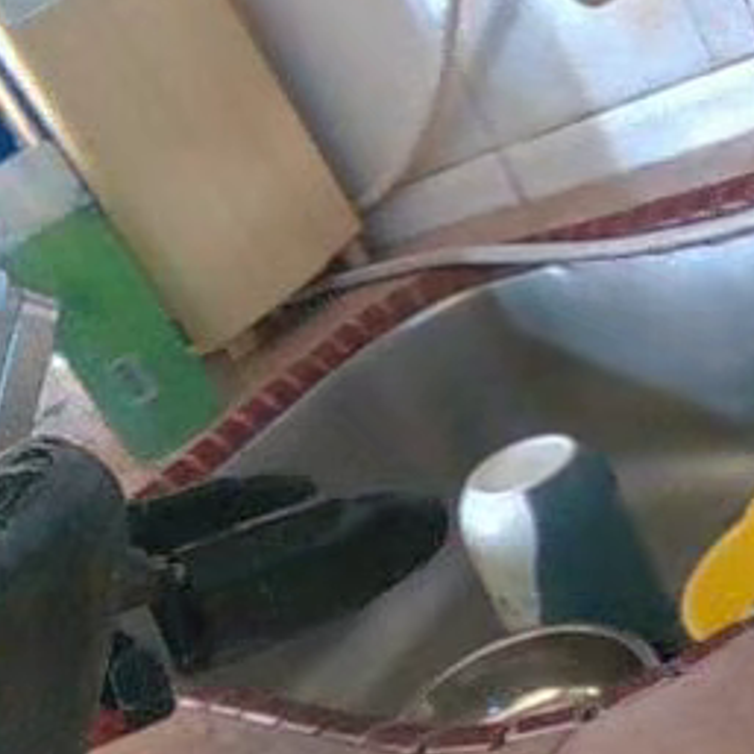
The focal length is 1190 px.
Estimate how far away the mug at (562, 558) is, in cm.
55.0
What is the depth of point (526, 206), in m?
0.712
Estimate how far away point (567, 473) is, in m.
0.533
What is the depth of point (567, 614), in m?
0.538
